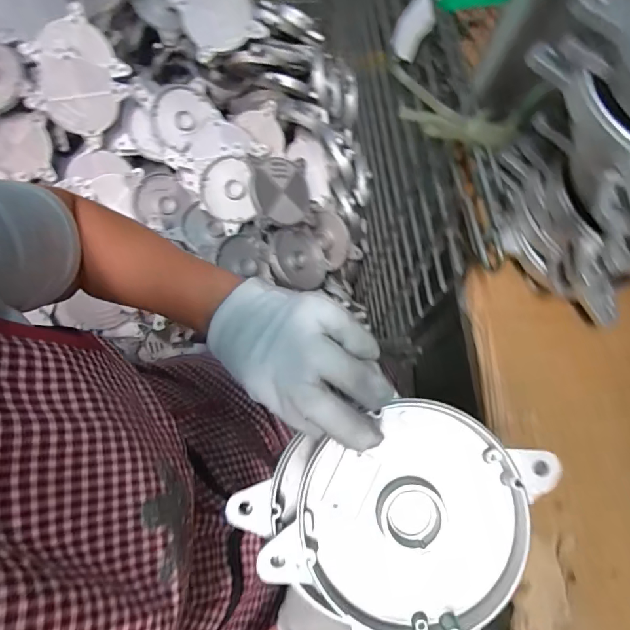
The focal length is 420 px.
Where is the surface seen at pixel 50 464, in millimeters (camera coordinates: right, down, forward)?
(-140, 79, 221)

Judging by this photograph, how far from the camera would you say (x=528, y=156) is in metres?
0.386

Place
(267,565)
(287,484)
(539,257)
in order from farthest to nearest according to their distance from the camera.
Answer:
(539,257), (287,484), (267,565)

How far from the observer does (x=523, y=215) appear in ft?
1.305

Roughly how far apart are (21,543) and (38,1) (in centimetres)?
100.4

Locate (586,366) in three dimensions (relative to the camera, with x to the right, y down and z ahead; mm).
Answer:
(265, 50, 410)

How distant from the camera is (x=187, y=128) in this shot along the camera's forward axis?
3.001ft

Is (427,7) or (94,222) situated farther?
(427,7)

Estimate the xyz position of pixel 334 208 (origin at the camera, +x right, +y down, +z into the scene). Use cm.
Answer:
(4.4, -23.2, 91.6)

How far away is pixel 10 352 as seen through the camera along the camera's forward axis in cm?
22.5

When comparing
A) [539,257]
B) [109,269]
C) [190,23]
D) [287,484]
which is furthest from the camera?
[190,23]

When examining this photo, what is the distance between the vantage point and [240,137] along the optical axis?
893 millimetres

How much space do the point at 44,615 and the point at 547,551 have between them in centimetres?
36.5

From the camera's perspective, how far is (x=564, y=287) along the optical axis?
39.2 cm

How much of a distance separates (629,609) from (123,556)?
397 mm

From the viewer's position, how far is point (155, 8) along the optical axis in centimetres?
85.0

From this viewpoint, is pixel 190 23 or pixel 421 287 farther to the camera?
pixel 190 23

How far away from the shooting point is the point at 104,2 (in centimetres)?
83.1

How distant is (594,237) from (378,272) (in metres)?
0.524

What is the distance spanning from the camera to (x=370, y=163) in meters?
0.884

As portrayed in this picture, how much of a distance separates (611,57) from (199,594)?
0.485 metres

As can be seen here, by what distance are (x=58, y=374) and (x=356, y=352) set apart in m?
0.174

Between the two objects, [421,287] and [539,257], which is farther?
[421,287]
